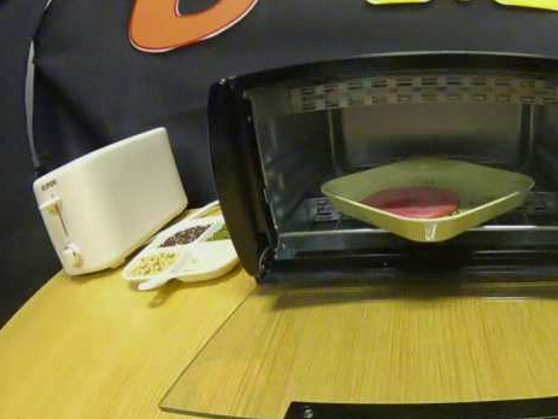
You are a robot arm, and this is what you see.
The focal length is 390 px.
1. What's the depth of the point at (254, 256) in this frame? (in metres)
About 0.292 m.
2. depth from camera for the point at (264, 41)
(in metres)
0.559 m.
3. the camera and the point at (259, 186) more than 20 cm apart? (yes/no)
Yes.
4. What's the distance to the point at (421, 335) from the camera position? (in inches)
8.3 in from the camera.
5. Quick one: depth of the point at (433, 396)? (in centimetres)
Estimated at 16.1 cm.
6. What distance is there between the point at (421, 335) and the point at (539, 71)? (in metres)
About 0.200 m, straight-line.
